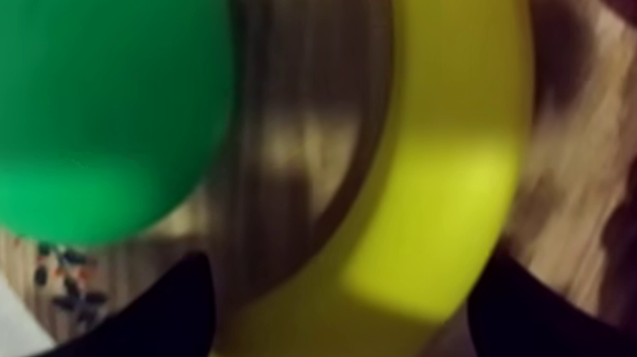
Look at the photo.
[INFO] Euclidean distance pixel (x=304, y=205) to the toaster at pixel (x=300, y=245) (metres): No toaster in this image.
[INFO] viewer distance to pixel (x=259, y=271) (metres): 0.152
